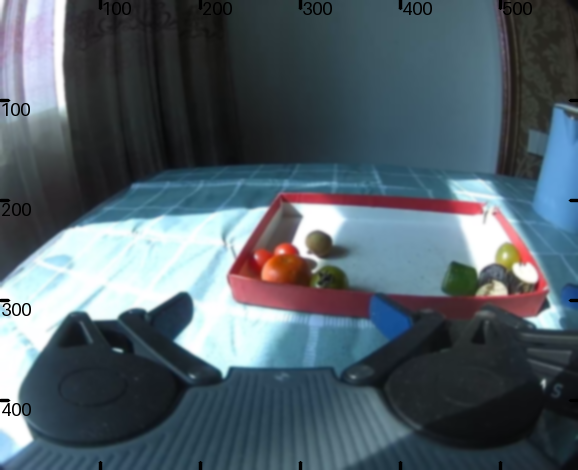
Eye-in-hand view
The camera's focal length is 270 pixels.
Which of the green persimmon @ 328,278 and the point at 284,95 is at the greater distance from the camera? the point at 284,95
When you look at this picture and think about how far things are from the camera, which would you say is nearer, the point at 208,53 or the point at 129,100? the point at 129,100
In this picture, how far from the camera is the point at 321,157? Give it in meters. approx. 1.207 m
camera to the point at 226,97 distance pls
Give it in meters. approx. 1.213 m
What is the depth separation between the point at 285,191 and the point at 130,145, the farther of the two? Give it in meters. approx. 0.318 m
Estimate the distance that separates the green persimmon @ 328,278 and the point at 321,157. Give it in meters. approx. 1.068 m
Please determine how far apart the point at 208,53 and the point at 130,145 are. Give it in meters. approx. 0.629 m
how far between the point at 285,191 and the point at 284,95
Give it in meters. approx. 0.854 m
